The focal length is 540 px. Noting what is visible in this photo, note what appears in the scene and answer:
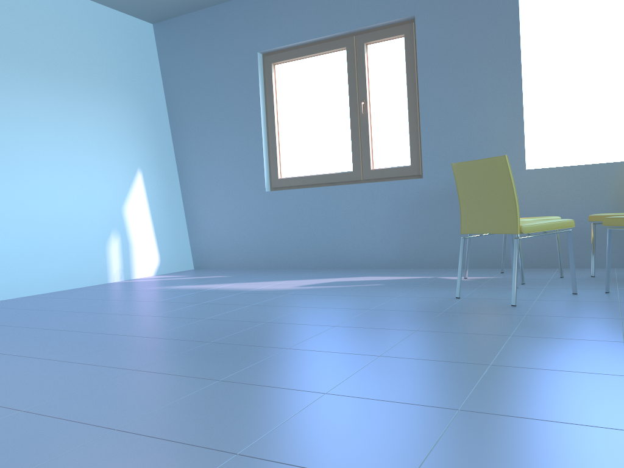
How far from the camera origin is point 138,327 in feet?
8.22

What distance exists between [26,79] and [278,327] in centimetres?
316

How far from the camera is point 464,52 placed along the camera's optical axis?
4.03m

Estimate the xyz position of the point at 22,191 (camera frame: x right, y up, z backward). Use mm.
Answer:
(-2120, 315, -3962)

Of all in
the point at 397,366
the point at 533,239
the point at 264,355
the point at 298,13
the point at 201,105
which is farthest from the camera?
the point at 201,105

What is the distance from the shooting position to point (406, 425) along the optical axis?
119cm

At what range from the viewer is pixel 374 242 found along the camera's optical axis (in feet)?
14.7

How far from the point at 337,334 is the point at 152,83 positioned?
4.09 metres

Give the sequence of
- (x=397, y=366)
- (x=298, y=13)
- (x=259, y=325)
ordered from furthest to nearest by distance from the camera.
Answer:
(x=298, y=13), (x=259, y=325), (x=397, y=366)

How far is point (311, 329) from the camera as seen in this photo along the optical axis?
225 cm

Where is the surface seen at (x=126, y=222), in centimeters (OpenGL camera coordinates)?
(-163, 10, -476)

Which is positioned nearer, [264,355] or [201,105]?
[264,355]

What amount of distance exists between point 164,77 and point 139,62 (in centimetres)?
29

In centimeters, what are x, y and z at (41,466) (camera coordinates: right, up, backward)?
(-54, -47, -109)

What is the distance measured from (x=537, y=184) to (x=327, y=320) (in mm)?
2228

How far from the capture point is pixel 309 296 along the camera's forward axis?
3165mm

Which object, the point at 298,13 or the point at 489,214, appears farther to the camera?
the point at 298,13

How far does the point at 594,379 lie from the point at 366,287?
2.00 meters

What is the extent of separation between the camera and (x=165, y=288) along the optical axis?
3.95m

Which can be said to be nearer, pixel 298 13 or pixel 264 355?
pixel 264 355

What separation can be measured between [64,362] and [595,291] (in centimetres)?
249

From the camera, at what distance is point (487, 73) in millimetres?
3961

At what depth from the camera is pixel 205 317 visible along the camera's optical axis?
266 cm
